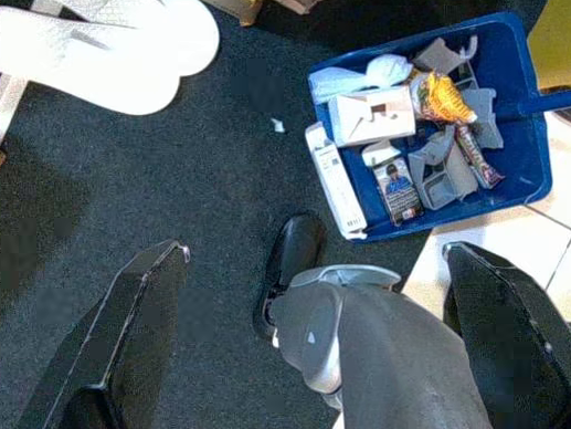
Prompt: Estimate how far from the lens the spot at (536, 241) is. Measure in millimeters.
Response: 737 millimeters

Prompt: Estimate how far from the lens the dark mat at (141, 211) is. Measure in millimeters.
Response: 659 millimeters

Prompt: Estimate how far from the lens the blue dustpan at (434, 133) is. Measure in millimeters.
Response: 663 millimeters

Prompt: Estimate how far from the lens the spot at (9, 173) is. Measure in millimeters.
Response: 632 millimeters

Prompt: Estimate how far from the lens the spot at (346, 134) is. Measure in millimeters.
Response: 616 millimeters

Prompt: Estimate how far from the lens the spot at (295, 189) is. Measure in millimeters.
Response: 677 millimeters

